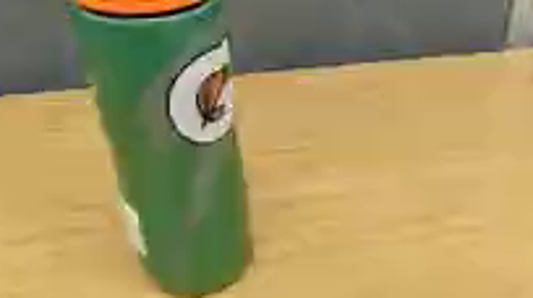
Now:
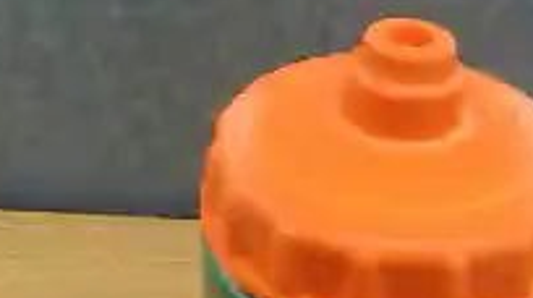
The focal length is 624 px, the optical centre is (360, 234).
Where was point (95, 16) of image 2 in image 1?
out of view
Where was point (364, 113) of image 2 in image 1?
moved
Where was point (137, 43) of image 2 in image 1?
out of view
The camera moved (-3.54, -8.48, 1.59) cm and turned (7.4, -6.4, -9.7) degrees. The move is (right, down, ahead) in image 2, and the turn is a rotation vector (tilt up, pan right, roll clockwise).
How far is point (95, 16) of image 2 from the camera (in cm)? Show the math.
In image 1: out of view, so can't triangulate
Estimated depth ≈ 53.9 cm
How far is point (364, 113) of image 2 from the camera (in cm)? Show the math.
In image 1: it moved, so can't triangulate
Estimated depth ≈ 9.8 cm
